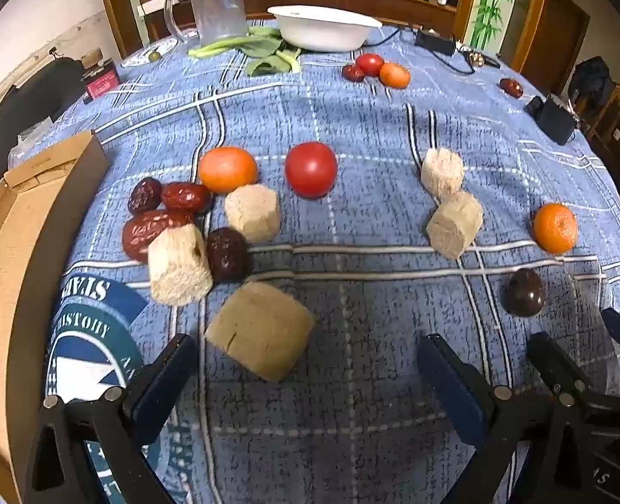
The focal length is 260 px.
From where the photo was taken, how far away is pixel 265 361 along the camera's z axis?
81mm

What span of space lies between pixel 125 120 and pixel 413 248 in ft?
0.814

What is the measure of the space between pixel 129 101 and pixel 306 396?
361mm

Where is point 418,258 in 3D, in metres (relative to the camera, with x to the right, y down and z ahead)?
(0.057, 0.003, 0.130)

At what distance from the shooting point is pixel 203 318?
4.44 inches

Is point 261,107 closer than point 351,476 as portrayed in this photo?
No

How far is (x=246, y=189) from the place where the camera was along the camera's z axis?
13.0 centimetres

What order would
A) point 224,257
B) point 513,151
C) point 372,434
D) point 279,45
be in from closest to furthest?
point 372,434, point 224,257, point 513,151, point 279,45

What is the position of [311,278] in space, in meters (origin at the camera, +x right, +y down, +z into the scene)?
(0.001, 0.013, 0.124)

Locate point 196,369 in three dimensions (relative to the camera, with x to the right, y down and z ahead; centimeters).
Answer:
(-5.0, 5.2, 10.1)

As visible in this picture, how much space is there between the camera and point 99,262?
0.125 meters

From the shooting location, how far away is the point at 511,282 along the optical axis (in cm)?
11.3

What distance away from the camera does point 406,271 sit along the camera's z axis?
126 mm

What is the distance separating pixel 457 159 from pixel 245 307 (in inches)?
5.88

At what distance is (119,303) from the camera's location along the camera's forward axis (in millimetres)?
115

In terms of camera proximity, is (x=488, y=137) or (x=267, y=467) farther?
(x=488, y=137)

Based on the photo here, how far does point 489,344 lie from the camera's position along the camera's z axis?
10.4 cm

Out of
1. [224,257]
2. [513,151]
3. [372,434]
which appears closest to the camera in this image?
[372,434]

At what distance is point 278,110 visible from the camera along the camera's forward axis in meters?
0.175

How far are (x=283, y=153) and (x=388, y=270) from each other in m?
0.101

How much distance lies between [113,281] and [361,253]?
5.50 inches

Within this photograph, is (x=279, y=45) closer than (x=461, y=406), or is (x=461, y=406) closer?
(x=461, y=406)

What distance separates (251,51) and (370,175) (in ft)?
0.895
